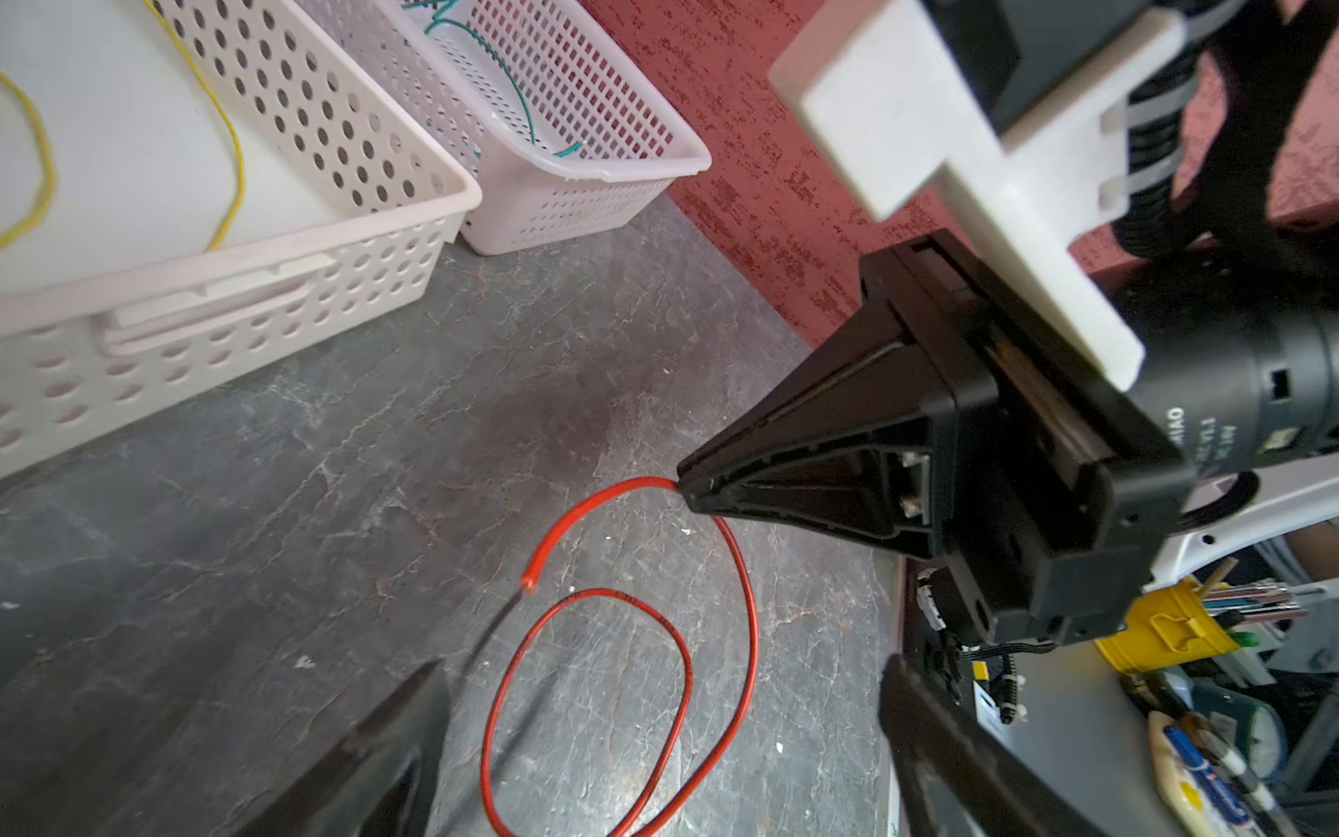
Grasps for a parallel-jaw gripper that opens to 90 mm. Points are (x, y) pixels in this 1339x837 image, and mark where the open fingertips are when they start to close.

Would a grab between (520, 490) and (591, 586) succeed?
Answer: Yes

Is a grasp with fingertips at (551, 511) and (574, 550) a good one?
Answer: Yes

